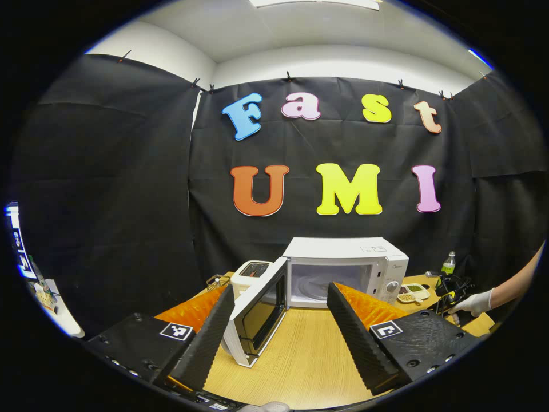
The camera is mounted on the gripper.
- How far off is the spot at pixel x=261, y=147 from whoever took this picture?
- 90.9 centimetres
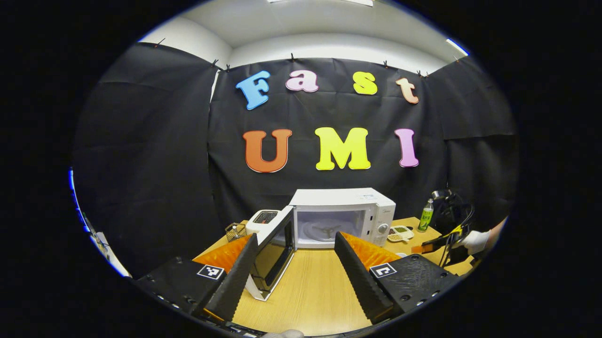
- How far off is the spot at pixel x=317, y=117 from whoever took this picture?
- 86.6 centimetres
